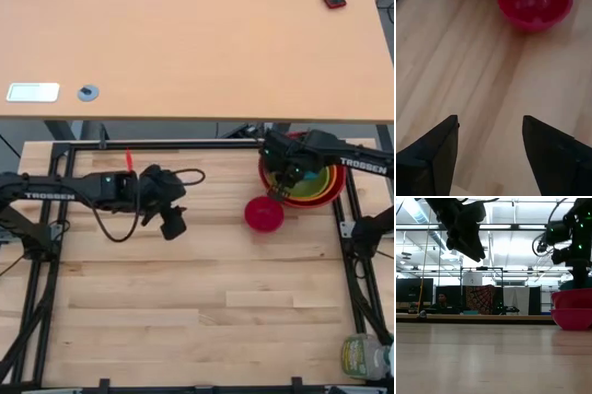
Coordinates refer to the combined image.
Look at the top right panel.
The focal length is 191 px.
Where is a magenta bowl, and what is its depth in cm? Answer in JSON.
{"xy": [534, 5], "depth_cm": 33.0}
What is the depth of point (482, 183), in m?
0.255
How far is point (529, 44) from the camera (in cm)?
32.6
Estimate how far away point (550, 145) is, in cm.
7.6
